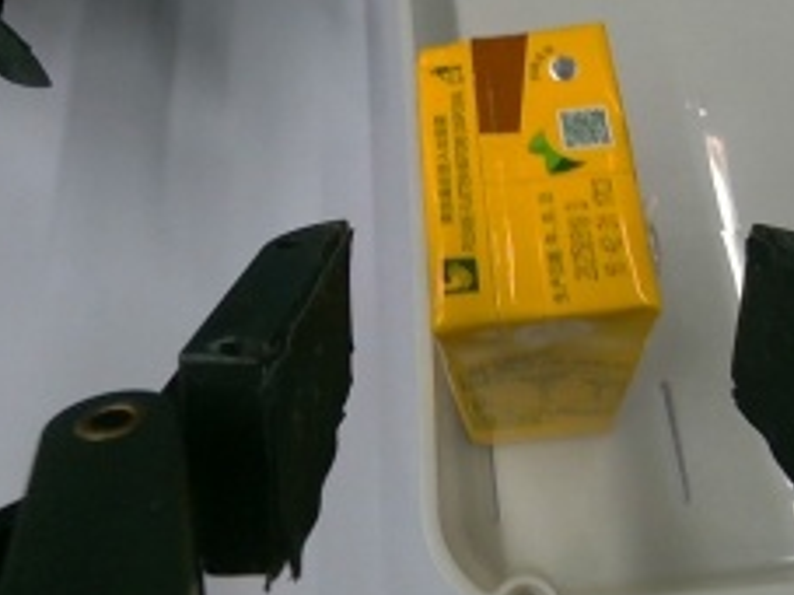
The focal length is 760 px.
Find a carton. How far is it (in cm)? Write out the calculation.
Location: (536, 222)
Opposite edges: (429, 247), (644, 222)
Size in pixels = sqrt((644 - 429)^2 + (247 - 222)^2) = 216 px
True size ≈ 3.9 cm
Depth = focal length * true size / size in pixels = 760 * 3.9 / 216 = 13.7 cm
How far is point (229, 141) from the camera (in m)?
0.285
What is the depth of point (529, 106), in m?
0.152
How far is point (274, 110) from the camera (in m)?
0.290
